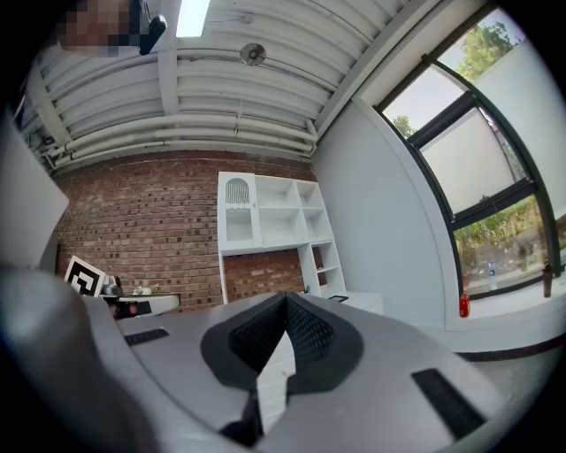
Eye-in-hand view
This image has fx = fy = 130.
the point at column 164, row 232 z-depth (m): 0.93
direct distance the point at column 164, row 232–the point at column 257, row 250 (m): 0.86
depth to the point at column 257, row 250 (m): 1.04
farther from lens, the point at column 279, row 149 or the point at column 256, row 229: point at column 279, row 149
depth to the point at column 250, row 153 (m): 1.57
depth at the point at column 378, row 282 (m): 1.04
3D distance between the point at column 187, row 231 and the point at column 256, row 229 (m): 0.66
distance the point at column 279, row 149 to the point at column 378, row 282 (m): 1.84
